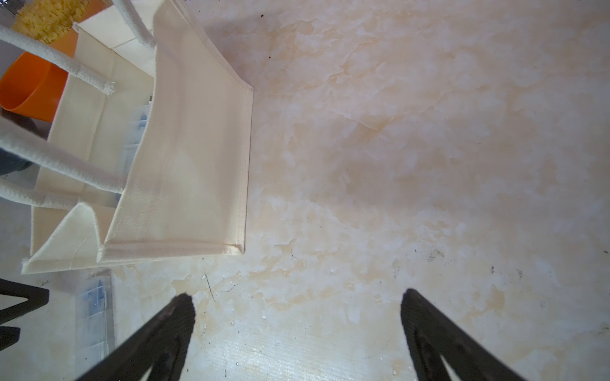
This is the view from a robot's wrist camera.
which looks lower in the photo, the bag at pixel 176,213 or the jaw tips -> the jaw tips
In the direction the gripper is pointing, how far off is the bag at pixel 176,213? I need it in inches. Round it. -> 4 in
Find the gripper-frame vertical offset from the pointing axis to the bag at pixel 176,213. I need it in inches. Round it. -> down: 1 in
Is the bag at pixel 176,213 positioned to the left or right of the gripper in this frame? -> left
